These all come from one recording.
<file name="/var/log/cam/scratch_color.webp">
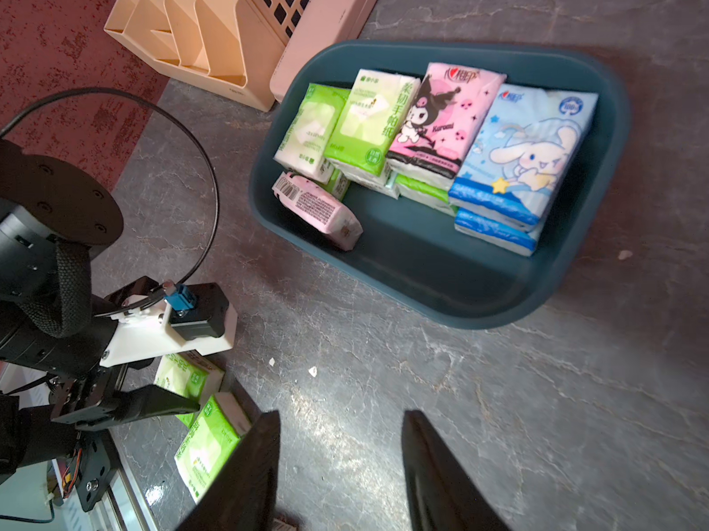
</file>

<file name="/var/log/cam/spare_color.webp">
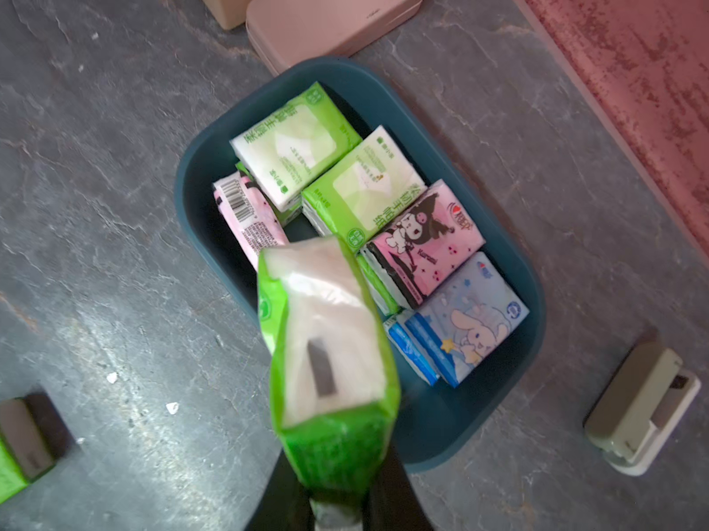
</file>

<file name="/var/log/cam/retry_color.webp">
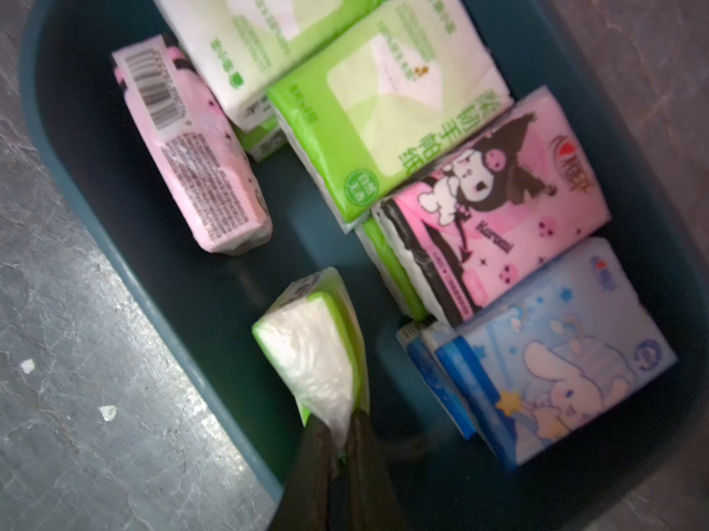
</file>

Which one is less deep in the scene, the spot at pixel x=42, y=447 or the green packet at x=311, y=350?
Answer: The green packet at x=311, y=350, I think.
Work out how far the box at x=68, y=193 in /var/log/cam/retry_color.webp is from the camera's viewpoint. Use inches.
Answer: It's 3.5 inches away.
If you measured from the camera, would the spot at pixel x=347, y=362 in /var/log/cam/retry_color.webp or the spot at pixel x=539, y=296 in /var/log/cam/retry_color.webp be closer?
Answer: It's the spot at pixel x=347, y=362 in /var/log/cam/retry_color.webp.
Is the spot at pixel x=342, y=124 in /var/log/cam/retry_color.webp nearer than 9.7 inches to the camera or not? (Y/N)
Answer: Y
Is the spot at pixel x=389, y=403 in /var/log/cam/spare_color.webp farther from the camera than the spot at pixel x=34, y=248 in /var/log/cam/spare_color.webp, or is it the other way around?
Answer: The spot at pixel x=34, y=248 in /var/log/cam/spare_color.webp, by depth.
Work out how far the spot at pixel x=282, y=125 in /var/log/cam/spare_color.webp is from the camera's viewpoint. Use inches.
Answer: 7.6 inches from the camera.
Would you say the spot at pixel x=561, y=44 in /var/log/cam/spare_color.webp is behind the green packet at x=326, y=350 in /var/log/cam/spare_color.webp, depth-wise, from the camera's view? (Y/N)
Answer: Y
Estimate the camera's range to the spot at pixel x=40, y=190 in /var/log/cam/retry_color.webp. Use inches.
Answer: Approximately 5.8 inches.
